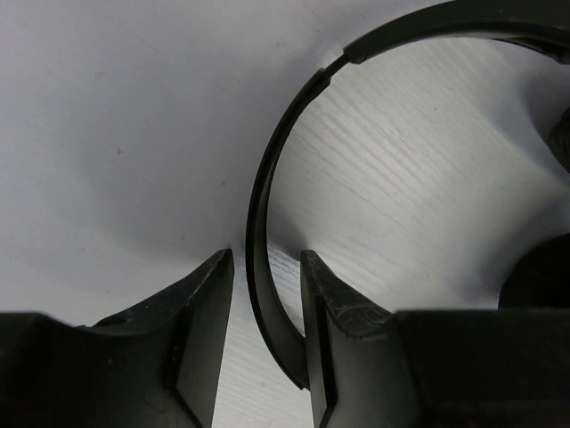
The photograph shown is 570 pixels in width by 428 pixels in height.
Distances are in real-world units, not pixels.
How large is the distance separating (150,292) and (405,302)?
0.120m

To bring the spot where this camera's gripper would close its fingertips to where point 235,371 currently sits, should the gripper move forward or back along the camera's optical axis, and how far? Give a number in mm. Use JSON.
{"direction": "forward", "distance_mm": 31}

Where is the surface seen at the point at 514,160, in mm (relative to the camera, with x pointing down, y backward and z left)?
(-24, -142, -97)

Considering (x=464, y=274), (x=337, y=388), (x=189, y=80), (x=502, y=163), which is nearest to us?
(x=337, y=388)

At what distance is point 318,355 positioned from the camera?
0.276ft

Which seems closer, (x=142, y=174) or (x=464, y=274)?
(x=142, y=174)

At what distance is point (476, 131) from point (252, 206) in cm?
9.2

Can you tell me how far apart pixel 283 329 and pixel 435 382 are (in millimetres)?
135

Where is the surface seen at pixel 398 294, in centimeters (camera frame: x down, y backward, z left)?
(3.7, -16.7, -5.8)

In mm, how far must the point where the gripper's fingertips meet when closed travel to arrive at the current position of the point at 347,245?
36

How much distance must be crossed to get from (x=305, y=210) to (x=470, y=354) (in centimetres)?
11.4

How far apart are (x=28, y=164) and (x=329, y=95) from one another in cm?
11.3

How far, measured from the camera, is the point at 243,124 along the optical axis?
0.420ft

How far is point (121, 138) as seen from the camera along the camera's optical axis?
127mm

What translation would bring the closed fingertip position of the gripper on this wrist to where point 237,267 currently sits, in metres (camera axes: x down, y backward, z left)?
(0.005, -0.003, 0.013)

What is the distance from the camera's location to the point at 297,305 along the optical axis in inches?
6.50

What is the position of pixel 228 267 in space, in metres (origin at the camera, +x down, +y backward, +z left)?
(0.020, -0.139, 0.020)

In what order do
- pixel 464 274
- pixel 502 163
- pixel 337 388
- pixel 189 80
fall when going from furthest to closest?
1. pixel 464 274
2. pixel 502 163
3. pixel 189 80
4. pixel 337 388

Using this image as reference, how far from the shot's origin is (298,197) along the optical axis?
142 mm

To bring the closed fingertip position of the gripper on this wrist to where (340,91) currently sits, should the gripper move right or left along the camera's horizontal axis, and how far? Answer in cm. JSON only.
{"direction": "right", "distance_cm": 2.8}

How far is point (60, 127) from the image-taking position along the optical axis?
12.3 cm

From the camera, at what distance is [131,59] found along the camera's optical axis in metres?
0.116

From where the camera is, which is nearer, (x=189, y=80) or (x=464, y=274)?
(x=189, y=80)

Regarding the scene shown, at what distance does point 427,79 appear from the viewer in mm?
126

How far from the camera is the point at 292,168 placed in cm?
13.7

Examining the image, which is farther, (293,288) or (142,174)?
(293,288)
